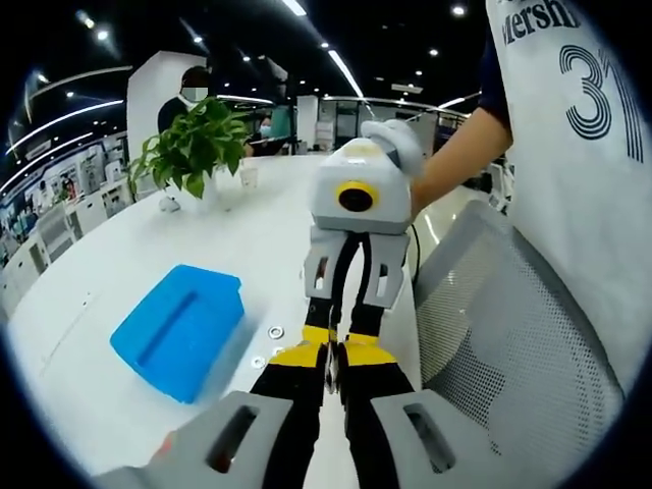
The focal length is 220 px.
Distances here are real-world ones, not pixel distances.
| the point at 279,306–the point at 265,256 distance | 13.4 cm |
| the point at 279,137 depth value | 160.7 cm |
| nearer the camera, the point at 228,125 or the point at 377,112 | the point at 228,125 |
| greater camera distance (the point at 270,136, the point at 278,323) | the point at 270,136 |
